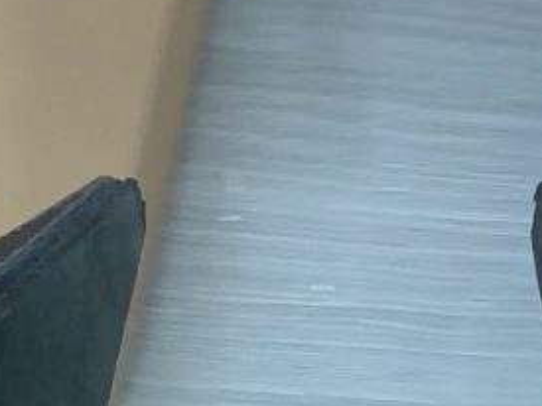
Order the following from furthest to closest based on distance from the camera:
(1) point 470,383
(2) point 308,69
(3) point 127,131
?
(1) point 470,383
(2) point 308,69
(3) point 127,131

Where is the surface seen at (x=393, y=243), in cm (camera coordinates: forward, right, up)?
(38.2, 6.0, -1.9)

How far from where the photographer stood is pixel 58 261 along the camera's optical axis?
0.109 meters

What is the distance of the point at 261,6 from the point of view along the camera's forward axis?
36.3 cm

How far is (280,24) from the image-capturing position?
0.364 m

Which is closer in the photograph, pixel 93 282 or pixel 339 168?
pixel 93 282

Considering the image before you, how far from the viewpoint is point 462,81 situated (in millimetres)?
367

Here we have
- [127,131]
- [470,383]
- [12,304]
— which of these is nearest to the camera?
[12,304]

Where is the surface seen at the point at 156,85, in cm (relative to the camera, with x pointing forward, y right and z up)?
(35.4, -5.1, 5.4)

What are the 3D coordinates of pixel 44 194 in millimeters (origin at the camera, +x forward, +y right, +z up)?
(348, -97, 5)

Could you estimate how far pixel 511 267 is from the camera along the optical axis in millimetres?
383

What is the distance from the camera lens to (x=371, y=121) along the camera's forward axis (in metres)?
0.372

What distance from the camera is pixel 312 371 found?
395 millimetres

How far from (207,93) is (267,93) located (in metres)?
0.028

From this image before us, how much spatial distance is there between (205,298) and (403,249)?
0.099 meters

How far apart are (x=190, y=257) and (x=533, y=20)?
0.203 m

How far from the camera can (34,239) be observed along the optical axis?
11.2cm

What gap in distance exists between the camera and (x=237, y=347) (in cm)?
39.4

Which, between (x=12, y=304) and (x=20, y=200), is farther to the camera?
(x=20, y=200)

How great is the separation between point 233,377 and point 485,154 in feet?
0.541

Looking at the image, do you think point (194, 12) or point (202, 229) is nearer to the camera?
point (194, 12)
